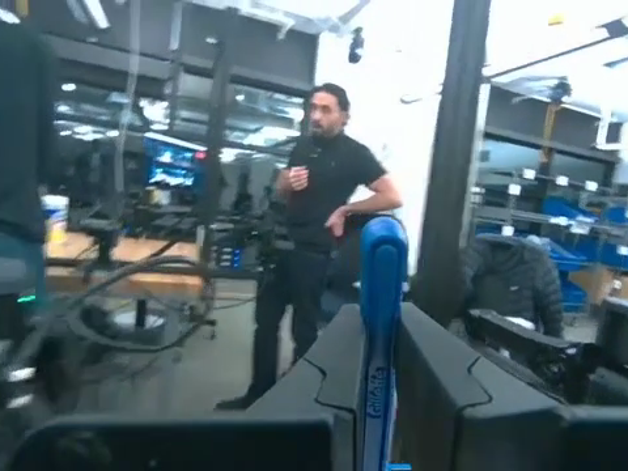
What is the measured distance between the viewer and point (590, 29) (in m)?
2.429

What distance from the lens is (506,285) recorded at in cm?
189.5

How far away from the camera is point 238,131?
4575mm

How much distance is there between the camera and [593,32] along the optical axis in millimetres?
2425

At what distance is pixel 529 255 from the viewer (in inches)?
73.11

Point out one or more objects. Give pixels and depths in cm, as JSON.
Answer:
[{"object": "razor", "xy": [381, 280], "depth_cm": 9.2}]

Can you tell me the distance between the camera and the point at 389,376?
92mm

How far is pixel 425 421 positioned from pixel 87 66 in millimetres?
4781

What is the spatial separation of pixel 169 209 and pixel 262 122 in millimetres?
2086

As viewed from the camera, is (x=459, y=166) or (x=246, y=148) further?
(x=246, y=148)

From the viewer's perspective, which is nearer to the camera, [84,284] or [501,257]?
[84,284]

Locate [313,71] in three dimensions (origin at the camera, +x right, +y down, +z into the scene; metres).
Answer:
(0.000, -1.819, 4.718)

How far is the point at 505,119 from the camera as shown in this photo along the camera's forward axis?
500.4 cm

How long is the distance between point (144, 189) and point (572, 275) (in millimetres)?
4551

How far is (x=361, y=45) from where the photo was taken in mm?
4469

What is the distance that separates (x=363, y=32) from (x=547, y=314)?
3722 millimetres

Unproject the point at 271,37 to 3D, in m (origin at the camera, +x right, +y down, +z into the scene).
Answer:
(-0.457, -2.167, 4.677)

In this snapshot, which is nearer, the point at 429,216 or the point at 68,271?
the point at 429,216
